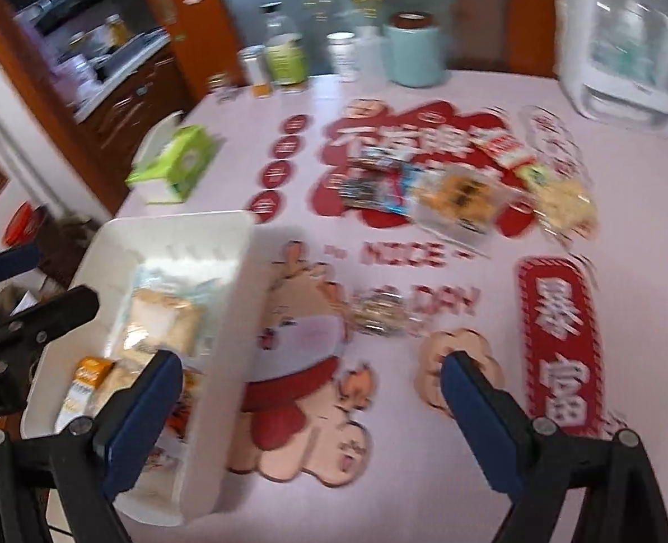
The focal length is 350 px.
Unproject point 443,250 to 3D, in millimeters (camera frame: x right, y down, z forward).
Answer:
(123, -23, 372)

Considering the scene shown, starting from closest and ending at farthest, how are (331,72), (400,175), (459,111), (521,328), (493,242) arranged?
(521,328)
(493,242)
(400,175)
(459,111)
(331,72)

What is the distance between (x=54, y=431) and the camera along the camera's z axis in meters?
0.277

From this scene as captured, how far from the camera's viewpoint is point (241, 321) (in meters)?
0.308

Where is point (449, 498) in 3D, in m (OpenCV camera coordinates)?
(0.103, 0.196, 0.237)

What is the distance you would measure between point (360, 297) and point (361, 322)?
29mm

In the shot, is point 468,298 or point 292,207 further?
point 292,207

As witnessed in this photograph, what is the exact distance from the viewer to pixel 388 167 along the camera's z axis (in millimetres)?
429

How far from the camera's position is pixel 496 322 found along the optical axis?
31.6cm

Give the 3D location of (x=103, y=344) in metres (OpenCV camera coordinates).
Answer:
(-0.305, 0.102, 0.376)

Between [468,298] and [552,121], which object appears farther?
[552,121]

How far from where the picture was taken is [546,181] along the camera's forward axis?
37.7 centimetres

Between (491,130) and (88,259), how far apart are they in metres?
0.612

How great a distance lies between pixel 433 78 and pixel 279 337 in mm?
531

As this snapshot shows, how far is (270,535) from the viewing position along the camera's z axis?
240mm

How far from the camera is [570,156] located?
414 millimetres

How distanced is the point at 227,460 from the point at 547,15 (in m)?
0.883

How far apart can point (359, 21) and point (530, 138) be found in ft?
1.366

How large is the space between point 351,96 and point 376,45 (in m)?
0.112

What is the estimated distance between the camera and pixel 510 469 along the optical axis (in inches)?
2.60

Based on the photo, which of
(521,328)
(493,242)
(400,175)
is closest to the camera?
(521,328)

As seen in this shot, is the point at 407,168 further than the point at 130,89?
No

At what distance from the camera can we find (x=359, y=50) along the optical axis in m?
0.523
